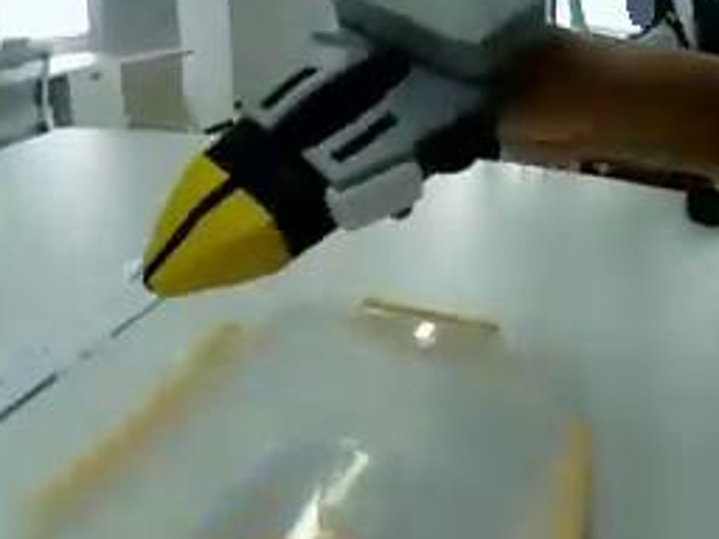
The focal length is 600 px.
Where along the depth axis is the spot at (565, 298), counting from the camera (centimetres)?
That's 44.3 centimetres.
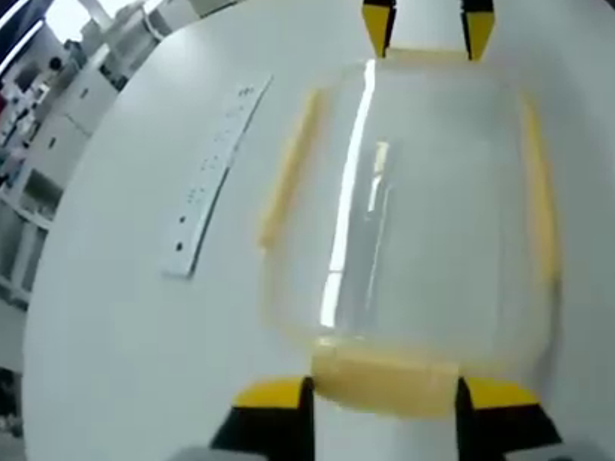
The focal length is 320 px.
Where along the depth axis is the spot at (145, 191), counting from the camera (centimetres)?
That's 41.0 centimetres.
